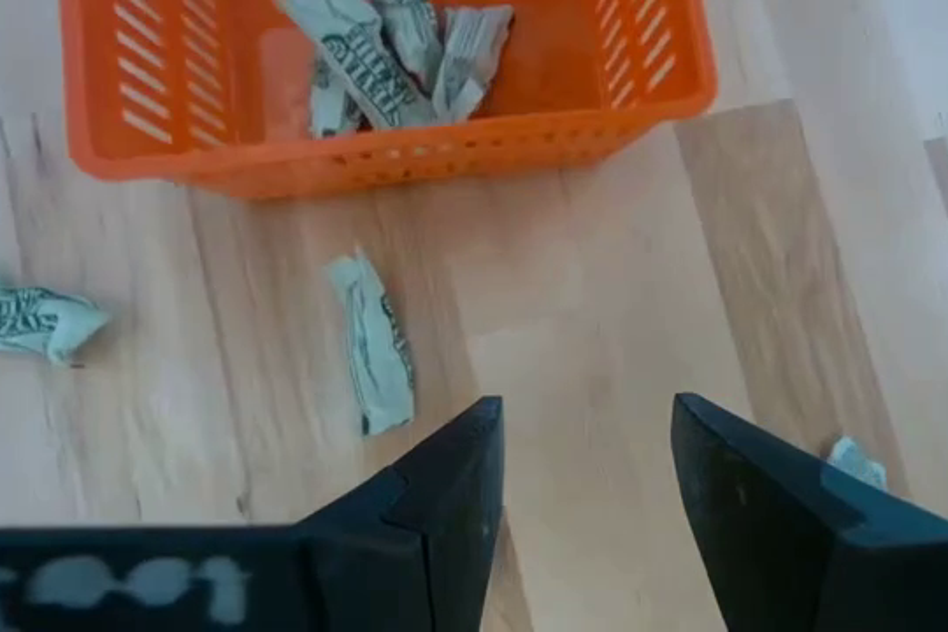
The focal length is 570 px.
Which thirds line could the pale green Stevia sachet at [41, 322] reach without crossing the centre of the frame: right or left?
left
Pushing the orange bin at [190, 69] leftward: does that bring it nearer the image centre?
no
Would rotating the camera to the left push the orange bin at [190, 69] further from the centre of view?
no
